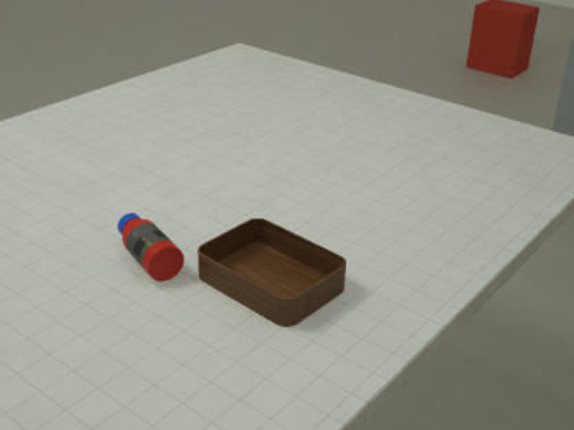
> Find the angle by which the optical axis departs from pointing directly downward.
60 deg.
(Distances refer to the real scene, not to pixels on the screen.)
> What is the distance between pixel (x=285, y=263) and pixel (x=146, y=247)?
6.3 inches.
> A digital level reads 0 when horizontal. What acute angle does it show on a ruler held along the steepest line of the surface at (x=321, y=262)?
89 deg.
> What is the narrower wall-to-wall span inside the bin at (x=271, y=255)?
4.0 inches.
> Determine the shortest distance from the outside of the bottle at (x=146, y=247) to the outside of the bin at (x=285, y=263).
0.6 inches.
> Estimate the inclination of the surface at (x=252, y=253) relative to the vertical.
90 deg.
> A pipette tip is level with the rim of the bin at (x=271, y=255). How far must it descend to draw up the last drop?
1.3 inches.
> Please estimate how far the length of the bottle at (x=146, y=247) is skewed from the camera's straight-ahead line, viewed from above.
35 deg.
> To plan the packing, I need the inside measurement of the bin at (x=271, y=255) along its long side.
5.4 inches.
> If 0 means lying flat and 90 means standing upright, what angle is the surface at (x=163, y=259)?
89 deg.
